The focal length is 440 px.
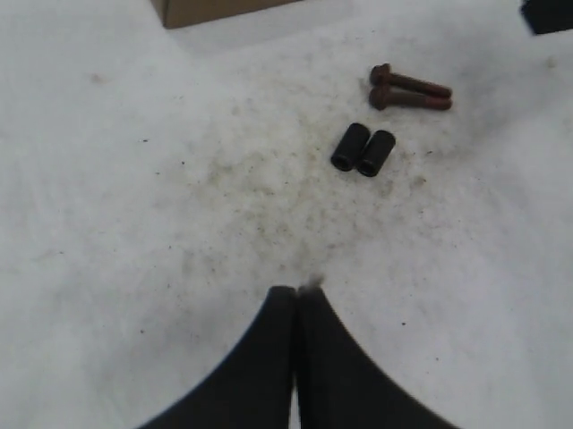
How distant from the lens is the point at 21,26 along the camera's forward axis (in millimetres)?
296

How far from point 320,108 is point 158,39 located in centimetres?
12.9

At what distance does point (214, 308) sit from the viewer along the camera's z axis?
266 mm

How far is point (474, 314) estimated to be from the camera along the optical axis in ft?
1.035

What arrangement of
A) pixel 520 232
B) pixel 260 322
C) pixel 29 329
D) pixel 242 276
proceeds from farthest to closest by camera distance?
pixel 520 232 → pixel 242 276 → pixel 29 329 → pixel 260 322

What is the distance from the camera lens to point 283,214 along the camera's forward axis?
301mm

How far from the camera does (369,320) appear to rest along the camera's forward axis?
291 millimetres

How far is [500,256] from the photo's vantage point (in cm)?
33.9

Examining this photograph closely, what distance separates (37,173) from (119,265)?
0.074 metres

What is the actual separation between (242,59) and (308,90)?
5.6cm

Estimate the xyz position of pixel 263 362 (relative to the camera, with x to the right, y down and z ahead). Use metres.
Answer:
(-0.004, 0.030, 0.079)

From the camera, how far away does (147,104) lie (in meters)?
0.301

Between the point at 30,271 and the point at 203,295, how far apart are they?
95 millimetres

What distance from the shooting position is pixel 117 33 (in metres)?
0.314

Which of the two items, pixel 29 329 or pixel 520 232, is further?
pixel 520 232

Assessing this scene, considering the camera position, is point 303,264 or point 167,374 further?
point 303,264

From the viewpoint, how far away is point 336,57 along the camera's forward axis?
364mm

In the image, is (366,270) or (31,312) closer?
(31,312)

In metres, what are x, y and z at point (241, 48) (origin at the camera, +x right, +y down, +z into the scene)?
(-0.035, -0.113, 0.340)

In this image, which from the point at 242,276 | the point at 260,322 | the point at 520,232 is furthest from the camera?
the point at 520,232

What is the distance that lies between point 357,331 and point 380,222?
3.14 inches

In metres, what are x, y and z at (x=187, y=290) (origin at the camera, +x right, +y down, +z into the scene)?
(-0.060, 0.057, 0.265)

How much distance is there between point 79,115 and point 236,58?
120 mm
